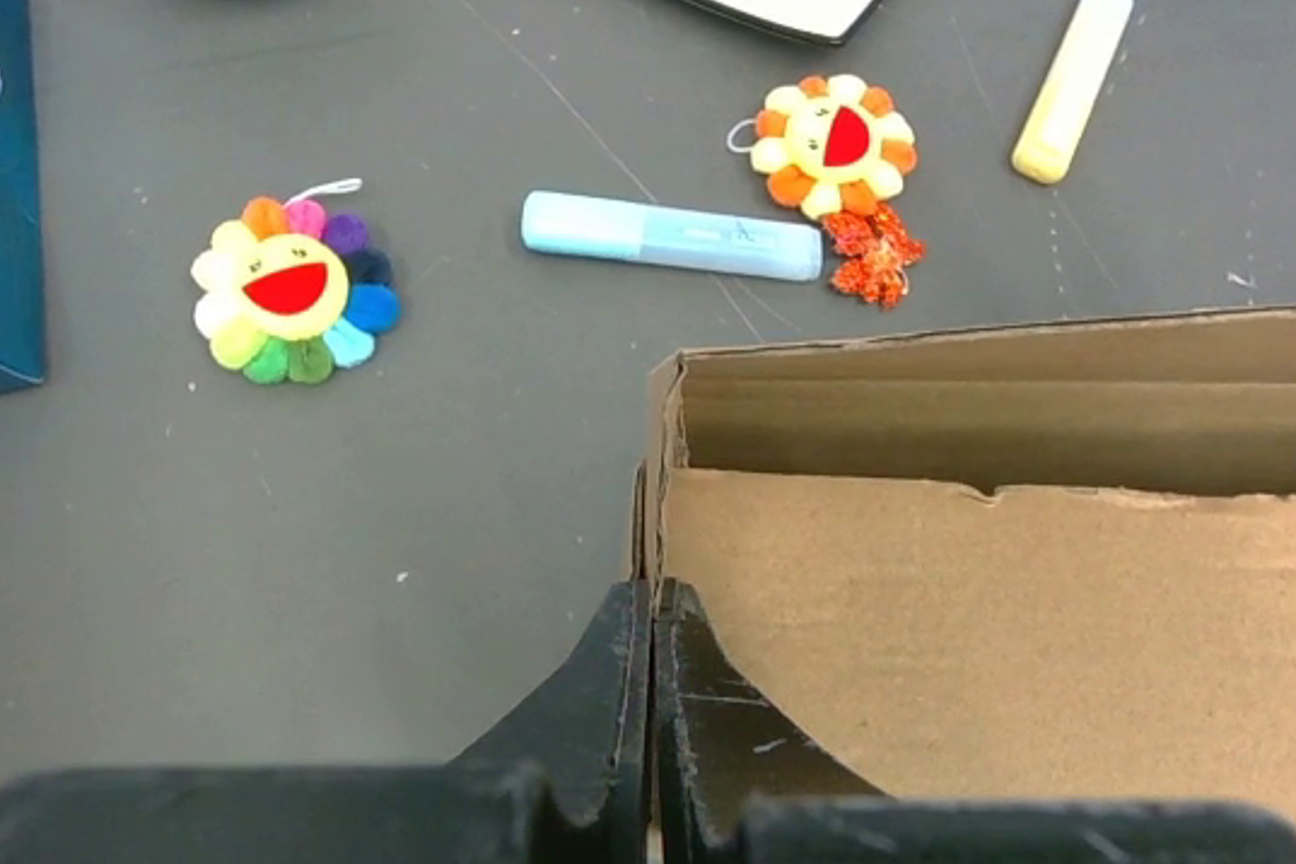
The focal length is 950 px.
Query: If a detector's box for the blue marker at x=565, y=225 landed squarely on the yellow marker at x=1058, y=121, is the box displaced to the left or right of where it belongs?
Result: Right.
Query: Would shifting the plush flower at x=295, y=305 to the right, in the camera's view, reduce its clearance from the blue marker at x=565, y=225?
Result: Yes.
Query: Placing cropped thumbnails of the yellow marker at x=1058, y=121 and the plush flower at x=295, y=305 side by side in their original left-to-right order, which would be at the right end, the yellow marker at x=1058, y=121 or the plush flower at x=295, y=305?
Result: The yellow marker.
